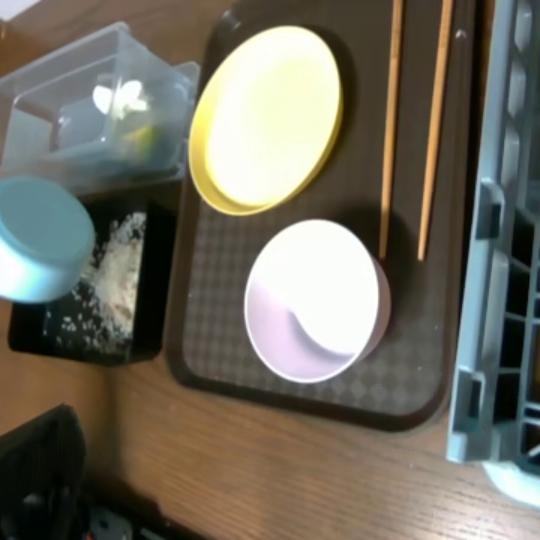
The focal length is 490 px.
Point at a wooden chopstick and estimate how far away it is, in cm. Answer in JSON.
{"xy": [438, 77], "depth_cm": 37.0}
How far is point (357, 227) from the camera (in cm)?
39.5
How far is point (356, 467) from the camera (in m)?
0.364
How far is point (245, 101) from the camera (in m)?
0.492
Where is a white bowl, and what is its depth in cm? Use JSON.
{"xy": [318, 287], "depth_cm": 39.5}
